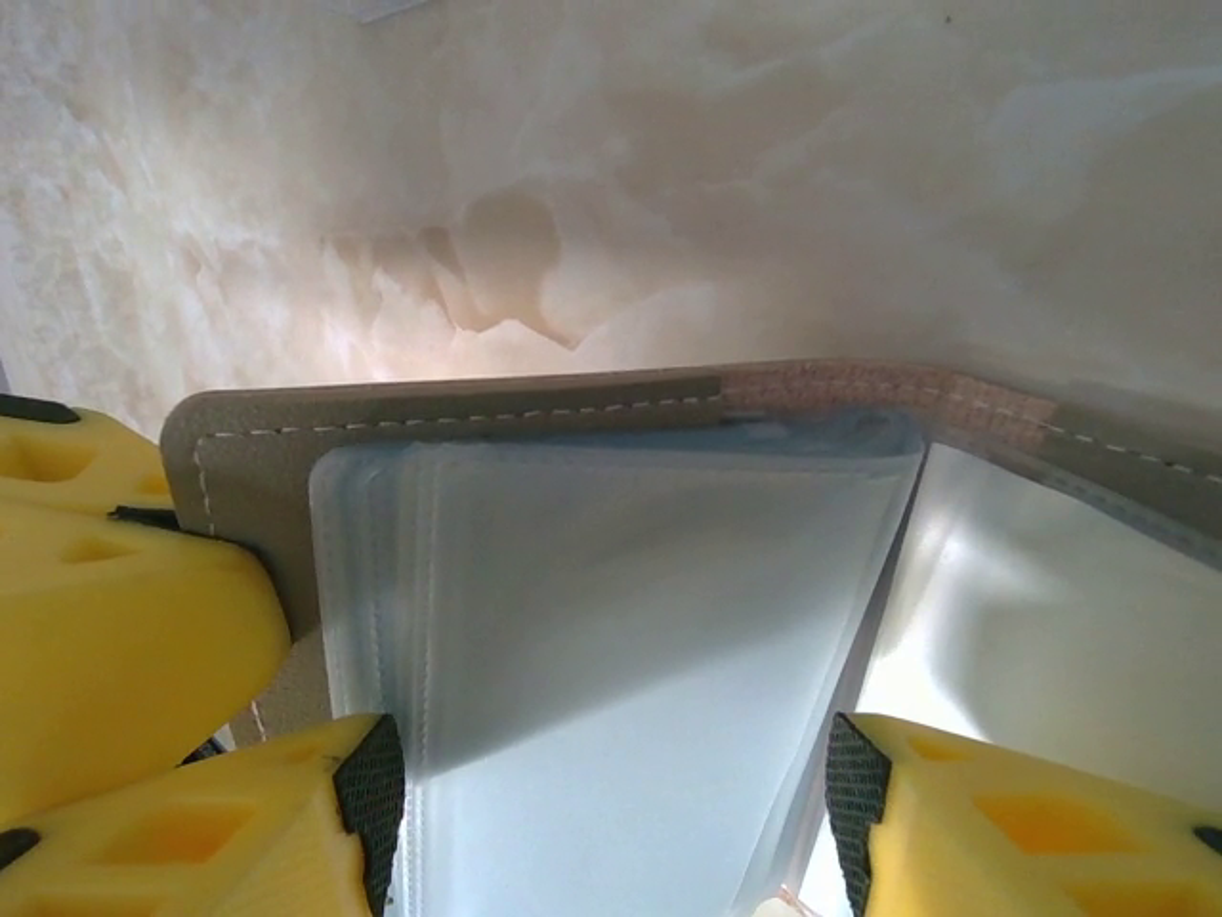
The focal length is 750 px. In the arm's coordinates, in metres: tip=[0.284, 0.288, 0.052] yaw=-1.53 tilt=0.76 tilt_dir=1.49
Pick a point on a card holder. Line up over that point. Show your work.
Card holder: at (611, 574)
Where the gripper would land: (646, 727)
Gap right in the image ≈ -0.002 m
Gap up in the image ≈ 0.024 m
Image right, in the arm's axes = (cos(yaw), sin(yaw)) = (cos(-1.53), sin(-1.53)) = (0.041, -0.999)
Image up, in the arm's axes = (-sin(yaw), cos(yaw)) = (0.999, 0.041)
Move = gap right × image right + gap up × image up = -0.002 × (0.041, -0.999) + 0.024 × (0.999, 0.041) = (0.024, 0.003) m
New position = tip + move = (0.284, 0.288) + (0.024, 0.003) = (0.308, 0.291) m
Distance to move = √(0.024² + 0.003²) = 0.024 m
Lined up before the move (within 0.02 m)? 0.024 ≥ 0.02, so no
